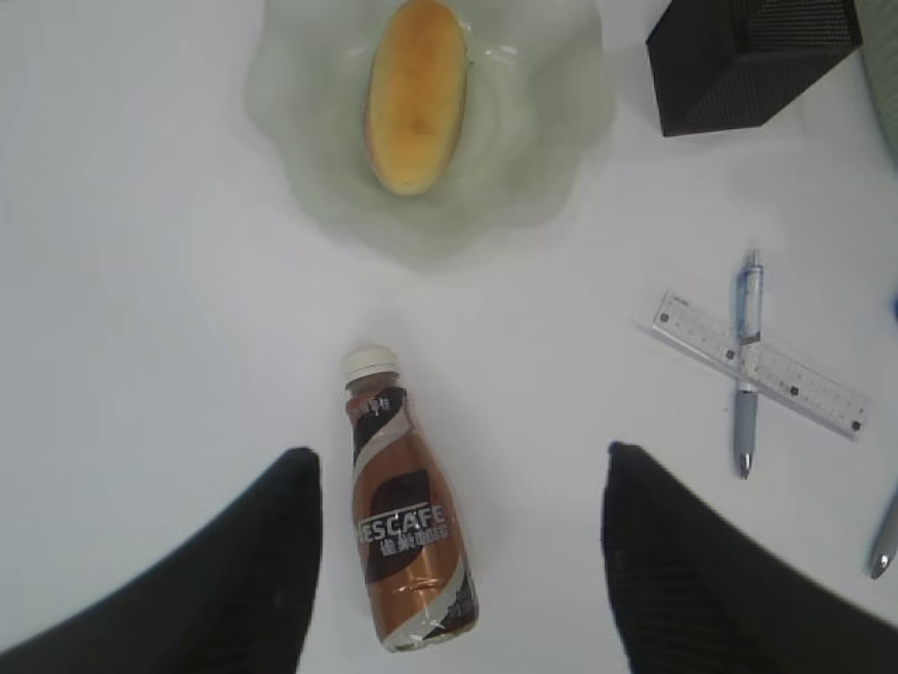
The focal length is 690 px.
Operator: If the robot picked up the coffee bottle, which way would it have to carry it in the image to reach the bread, down or up? Format: JSON
Robot: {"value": "up"}
Operator: Is the coffee bottle too wide to grasp if the fingers open to 1in? Format: JSON
Robot: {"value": true}
Operator: In terms of the image's left and right, which way does the coffee bottle go to reach the plate at pixel (561, 156)? Format: JSON
Robot: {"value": "right"}
Operator: For the bread, the stationary target, which direction must the plate at pixel (561, 156) be moved horizontally in the image? Format: JSON
Robot: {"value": "left"}
Operator: With respect to the plate at pixel (561, 156), does the coffee bottle appear down or up in the frame? Format: JSON
Robot: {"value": "down"}
